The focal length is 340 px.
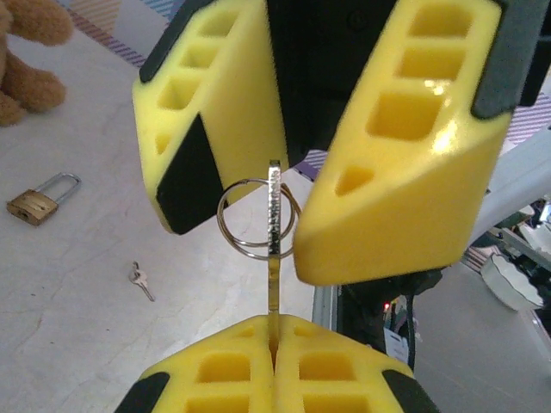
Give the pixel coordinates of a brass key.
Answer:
[274, 258]

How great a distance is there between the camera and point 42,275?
27.4cm

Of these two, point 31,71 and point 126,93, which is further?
point 126,93

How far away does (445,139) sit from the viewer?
0.05 metres

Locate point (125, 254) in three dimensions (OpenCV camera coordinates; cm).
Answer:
(-14.2, 4.5, 32.9)

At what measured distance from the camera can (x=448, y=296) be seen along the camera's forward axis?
2.040 feet

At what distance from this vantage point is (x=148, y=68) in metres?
0.09

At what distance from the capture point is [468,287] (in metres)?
0.70

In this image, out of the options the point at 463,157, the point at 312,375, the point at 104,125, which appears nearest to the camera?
the point at 463,157

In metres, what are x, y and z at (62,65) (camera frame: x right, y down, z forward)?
(-0.299, -0.204, 0.480)

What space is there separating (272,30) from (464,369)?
1.880 feet

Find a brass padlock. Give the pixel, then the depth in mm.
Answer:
[34,202], 300 mm

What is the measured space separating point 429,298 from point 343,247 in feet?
2.00

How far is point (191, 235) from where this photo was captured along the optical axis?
1.283ft

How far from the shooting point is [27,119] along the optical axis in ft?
1.24

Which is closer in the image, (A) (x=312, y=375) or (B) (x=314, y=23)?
(A) (x=312, y=375)

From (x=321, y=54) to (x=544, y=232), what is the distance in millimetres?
1409

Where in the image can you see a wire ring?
(232,237)

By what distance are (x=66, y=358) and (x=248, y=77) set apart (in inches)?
10.16

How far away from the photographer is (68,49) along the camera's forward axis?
0.52 m
